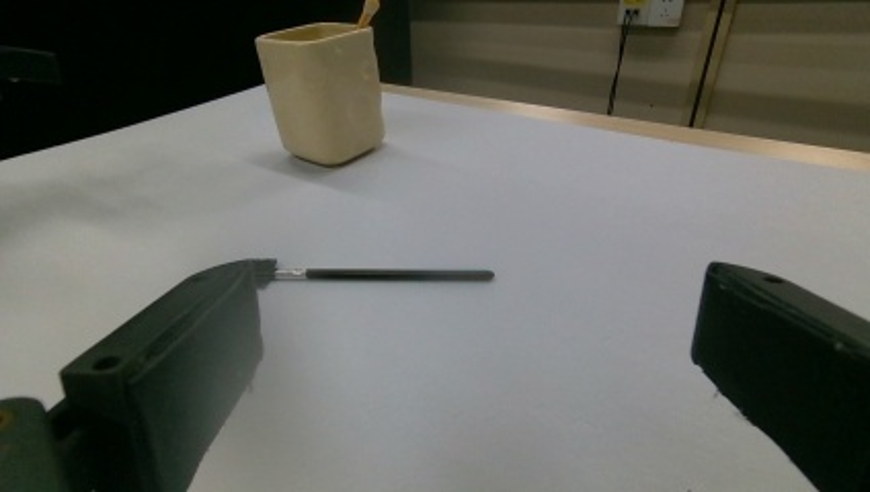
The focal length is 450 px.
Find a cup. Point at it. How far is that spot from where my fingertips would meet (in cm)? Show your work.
Where the fingertips would meet: at (469, 279), depth ~ 11.2 cm
Cup: at (319, 58), depth ~ 35.6 cm
Ahead = object depth - fingertip depth = 35.6 - 11.2 = 24.4 cm
Right of the fingertips ~ -10.1 cm
Down from the fingertips ~ -15.9 cm
Straight-line distance = sqrt(ahead**2 + right**2 + down**2) = sqrt(24.4**2 + (-10.1)**2 + (-15.9)**2) = 30.8 cm
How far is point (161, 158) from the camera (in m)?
0.46
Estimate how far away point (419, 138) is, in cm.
45.8
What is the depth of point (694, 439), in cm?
17.5
